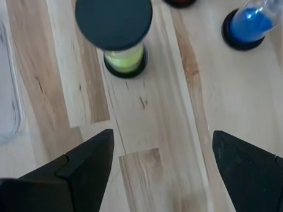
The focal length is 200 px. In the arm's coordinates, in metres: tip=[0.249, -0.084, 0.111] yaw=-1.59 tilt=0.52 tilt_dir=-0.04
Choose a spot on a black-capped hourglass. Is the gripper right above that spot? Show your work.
Black-capped hourglass: at (114, 32)
Going straight down, the gripper lands at: (154, 141)
Gap right in the picture ~ -0.028 m
Gap up in the picture ~ 0.063 m
Picture right, in the arm's axes = (cos(yaw), sin(yaw)) = (cos(-1.59), sin(-1.59)) = (-0.019, -1.000)
Picture up, in the arm's axes = (-sin(yaw), cos(yaw)) = (1.000, -0.019)
Move = gap right * picture right + gap up * picture up = -0.028 * (-0.019, -1.000) + 0.063 * (1.000, -0.019) = (0.064, 0.027) m
New position = tip + move = (0.249, -0.084) + (0.064, 0.027) = (0.313, -0.057) m
Length of the move = sqrt(0.064**2 + 0.027**2) = 0.069 m
Lined up (within 0.02 m)? 0.069 >= 0.02, so no
